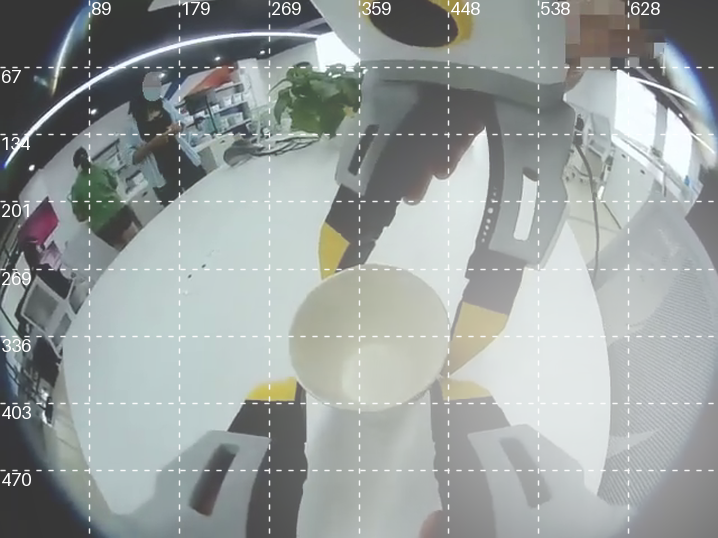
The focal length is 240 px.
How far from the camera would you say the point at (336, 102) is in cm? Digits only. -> 52.9
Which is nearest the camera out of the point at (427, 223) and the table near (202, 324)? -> table near (202, 324)
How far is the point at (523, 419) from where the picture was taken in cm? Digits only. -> 14.0
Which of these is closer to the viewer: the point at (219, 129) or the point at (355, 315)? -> point at (355, 315)
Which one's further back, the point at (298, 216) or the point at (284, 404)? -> point at (298, 216)
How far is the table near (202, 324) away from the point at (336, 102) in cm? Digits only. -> 61.0
